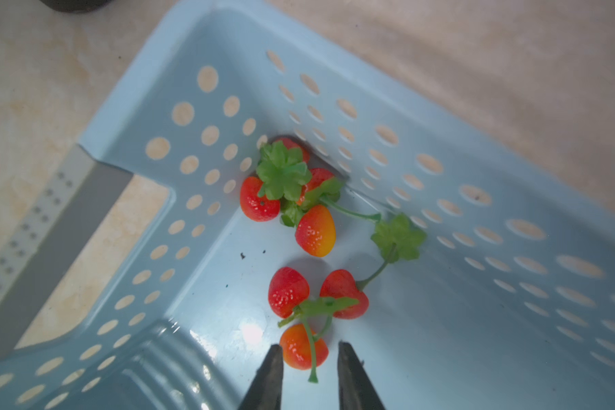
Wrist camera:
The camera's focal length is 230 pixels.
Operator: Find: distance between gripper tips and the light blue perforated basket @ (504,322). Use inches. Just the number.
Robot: 3.9
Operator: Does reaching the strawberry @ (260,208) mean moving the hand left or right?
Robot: left
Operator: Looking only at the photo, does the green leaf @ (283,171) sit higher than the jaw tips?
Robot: yes
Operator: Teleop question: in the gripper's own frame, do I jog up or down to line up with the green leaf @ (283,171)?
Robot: up
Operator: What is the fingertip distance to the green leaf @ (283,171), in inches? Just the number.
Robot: 2.9
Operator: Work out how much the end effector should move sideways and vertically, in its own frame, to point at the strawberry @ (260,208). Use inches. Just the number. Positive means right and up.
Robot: [-1.2, 1.3]
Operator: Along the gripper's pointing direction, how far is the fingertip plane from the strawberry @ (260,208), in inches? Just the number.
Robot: 2.0
